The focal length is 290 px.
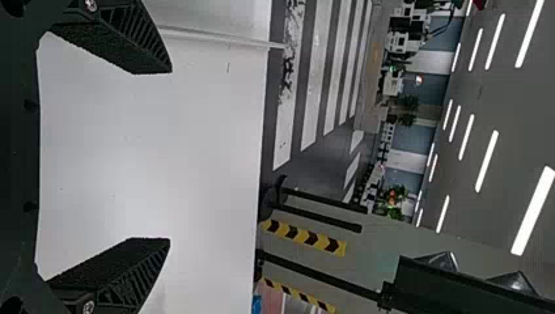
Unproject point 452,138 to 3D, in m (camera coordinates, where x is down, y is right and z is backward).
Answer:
(-0.591, 5.836, -9.427)

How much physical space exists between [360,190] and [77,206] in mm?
10092

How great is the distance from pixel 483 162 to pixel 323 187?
133.04 inches

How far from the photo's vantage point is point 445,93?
13480 millimetres

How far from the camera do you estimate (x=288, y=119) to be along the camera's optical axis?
281.2 cm

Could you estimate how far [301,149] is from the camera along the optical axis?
11.146ft

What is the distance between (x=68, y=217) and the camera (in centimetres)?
28.3

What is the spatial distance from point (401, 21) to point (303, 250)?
7.809 metres

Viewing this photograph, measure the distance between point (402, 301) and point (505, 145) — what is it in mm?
4605

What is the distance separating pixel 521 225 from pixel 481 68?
5.773m

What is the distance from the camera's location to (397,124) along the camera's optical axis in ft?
49.125

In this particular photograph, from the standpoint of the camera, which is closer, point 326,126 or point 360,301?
point 360,301

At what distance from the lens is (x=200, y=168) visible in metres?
0.459

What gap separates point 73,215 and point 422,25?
32.694ft

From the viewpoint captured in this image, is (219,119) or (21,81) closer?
(21,81)

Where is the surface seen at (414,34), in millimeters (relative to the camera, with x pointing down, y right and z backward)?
(-3642, 4102, -8461)

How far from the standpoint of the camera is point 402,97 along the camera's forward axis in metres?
14.110

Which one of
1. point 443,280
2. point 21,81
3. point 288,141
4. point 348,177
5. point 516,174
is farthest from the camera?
point 348,177

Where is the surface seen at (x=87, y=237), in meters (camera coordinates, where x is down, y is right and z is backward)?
(0.089, -0.206, -0.305)

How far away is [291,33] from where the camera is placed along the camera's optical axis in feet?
7.929

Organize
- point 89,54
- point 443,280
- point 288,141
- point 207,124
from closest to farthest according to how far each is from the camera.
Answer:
point 89,54
point 207,124
point 443,280
point 288,141

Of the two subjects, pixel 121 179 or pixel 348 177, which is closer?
pixel 121 179

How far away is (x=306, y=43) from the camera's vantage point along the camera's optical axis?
2.825 m
